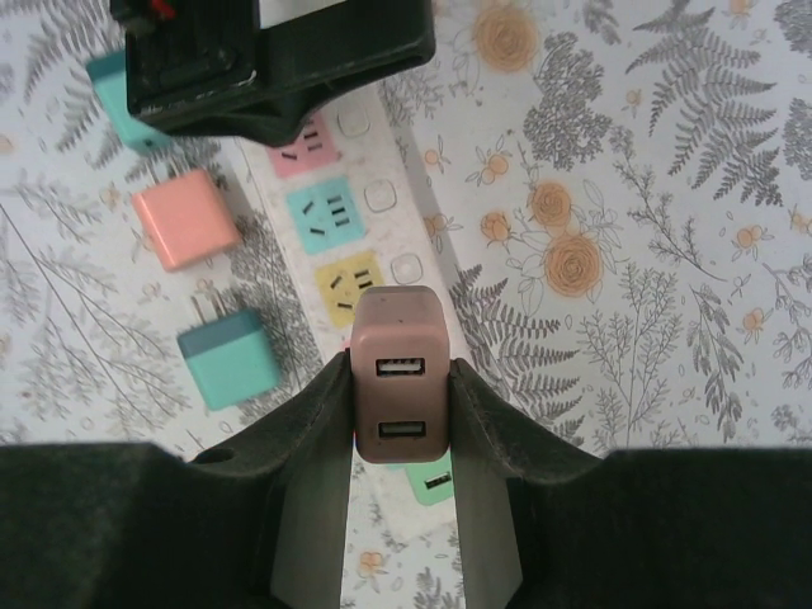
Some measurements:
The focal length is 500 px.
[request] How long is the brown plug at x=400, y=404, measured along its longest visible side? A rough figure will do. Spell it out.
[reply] Five centimetres.
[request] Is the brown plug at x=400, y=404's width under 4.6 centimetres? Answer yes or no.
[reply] Yes.
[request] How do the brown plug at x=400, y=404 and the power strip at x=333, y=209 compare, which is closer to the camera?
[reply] The brown plug.
